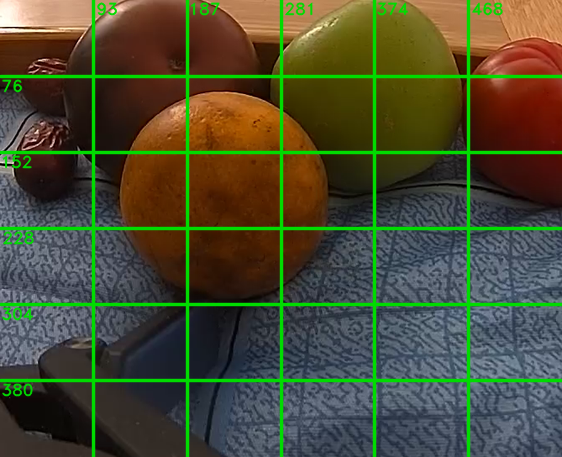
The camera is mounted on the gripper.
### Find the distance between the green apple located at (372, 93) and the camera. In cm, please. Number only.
17.2

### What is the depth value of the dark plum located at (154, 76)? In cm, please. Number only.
18.1

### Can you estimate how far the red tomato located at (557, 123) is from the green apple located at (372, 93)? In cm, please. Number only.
5.6

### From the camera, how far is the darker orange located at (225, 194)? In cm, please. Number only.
14.2

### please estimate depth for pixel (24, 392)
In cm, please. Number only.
8.6

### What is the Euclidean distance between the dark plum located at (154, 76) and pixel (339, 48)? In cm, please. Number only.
5.6

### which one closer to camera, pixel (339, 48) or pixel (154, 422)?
pixel (154, 422)

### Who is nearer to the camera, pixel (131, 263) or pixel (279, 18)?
pixel (131, 263)

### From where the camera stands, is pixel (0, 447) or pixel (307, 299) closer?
pixel (0, 447)

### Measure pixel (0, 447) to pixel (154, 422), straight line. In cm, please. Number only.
2.0

